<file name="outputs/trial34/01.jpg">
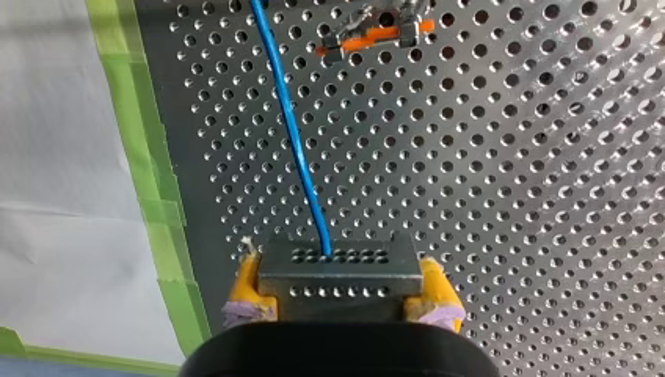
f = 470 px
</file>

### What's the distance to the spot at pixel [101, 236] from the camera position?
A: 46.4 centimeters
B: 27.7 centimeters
A

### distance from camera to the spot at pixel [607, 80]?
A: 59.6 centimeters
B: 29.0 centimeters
B

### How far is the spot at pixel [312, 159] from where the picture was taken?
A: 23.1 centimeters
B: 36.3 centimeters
B

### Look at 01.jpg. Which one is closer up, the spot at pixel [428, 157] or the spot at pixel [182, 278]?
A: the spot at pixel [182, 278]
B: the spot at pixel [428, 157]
B

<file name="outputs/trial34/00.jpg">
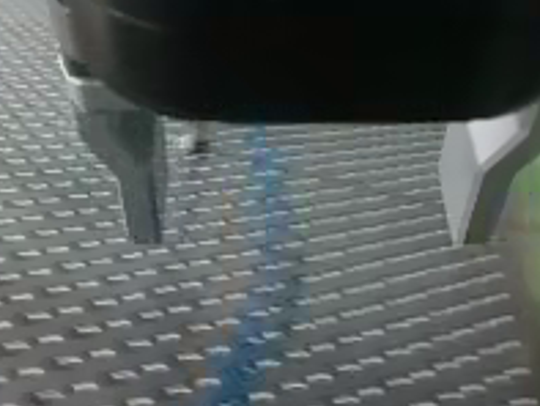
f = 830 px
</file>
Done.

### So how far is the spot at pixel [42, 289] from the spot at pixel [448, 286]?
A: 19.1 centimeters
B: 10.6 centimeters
A

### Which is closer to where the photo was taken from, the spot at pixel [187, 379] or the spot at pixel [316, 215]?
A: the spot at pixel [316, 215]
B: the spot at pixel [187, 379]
B

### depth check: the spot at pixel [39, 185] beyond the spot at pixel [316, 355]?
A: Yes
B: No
A

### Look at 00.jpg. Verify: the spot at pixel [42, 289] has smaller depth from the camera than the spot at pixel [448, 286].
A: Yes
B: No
A

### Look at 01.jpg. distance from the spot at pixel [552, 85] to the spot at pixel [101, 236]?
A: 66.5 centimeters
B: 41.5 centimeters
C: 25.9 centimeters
B

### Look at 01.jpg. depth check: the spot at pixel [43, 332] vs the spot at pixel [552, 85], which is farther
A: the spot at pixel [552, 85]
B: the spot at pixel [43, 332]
B

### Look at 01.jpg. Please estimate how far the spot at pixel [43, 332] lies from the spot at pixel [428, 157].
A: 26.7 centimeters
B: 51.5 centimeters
B

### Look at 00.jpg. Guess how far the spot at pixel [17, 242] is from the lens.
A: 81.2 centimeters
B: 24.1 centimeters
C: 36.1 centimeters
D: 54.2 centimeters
C

